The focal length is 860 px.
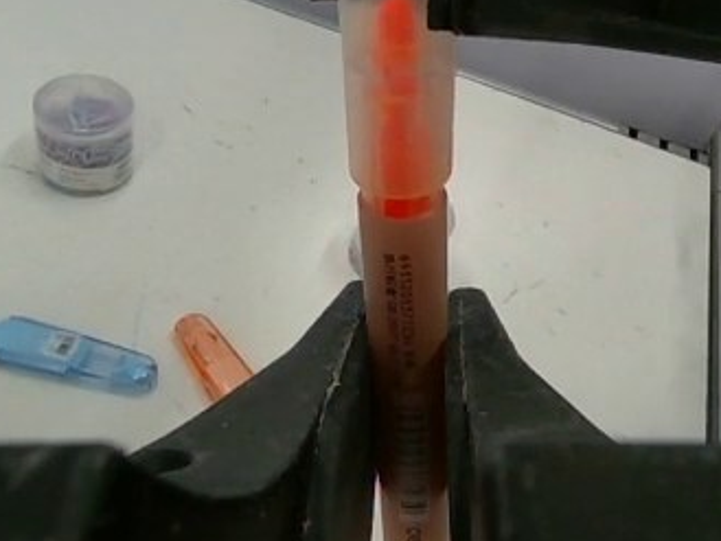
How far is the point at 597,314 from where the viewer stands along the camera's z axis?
579 mm

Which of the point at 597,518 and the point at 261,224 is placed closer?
the point at 597,518

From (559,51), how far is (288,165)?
29.6cm

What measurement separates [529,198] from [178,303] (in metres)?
0.276

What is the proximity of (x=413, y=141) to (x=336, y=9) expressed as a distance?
72.7cm

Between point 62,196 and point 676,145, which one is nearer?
point 62,196

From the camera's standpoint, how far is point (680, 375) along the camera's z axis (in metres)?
0.555

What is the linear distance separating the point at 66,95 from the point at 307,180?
16.6cm

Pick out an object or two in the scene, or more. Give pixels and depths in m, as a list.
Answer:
- orange pen (399, 112): 0.094 m
- small round jar (86, 132): 0.531 m

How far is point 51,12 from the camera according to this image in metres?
0.686

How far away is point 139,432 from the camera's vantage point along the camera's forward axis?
46.2 cm

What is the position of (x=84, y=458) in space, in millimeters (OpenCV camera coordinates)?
(-12, 8, 39)

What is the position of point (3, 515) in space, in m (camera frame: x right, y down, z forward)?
(-0.014, 0.009, 0.035)

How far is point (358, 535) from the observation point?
11.0 cm

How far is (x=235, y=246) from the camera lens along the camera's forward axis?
1.834ft

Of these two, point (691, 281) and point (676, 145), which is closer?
point (691, 281)

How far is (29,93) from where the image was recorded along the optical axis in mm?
619

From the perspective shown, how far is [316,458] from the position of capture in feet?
0.263
